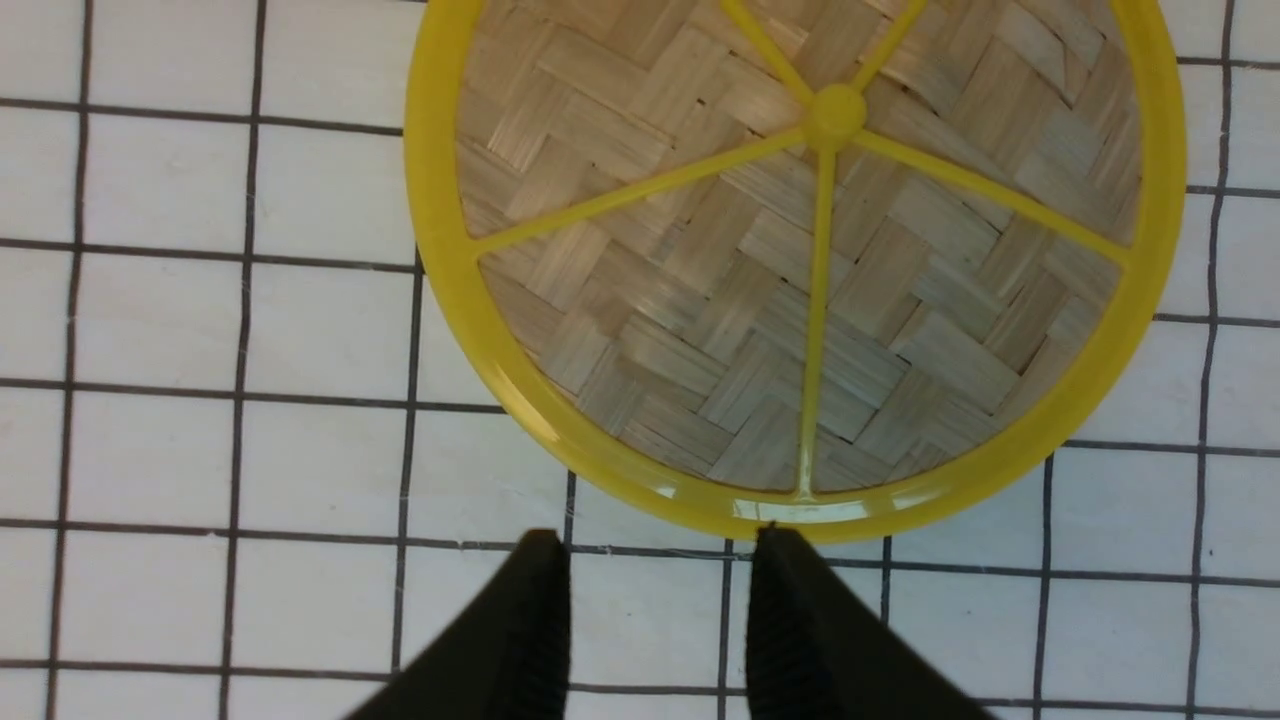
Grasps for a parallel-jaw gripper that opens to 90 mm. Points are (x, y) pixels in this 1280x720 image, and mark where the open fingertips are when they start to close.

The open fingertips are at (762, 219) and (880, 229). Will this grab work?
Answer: No

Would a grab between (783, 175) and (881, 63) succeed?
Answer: No

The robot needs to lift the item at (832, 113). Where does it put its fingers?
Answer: [[764, 98], [901, 142]]

